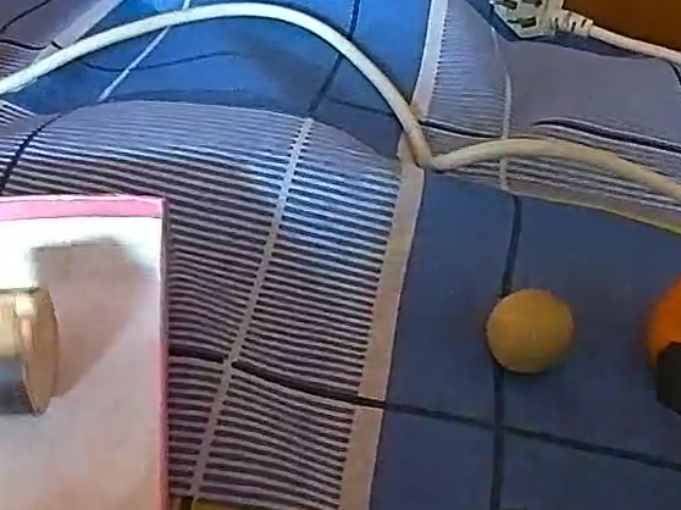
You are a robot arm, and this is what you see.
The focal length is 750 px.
Before I do anything, I need to know how wide the small yellowish round fruit at [529, 332] is. Give it in centimetres. Return JSON.
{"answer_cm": 2.7}

What's the distance from my viewpoint to the small yellowish round fruit at [529, 332] (centimetres)? Return JSON.
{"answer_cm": 21.6}

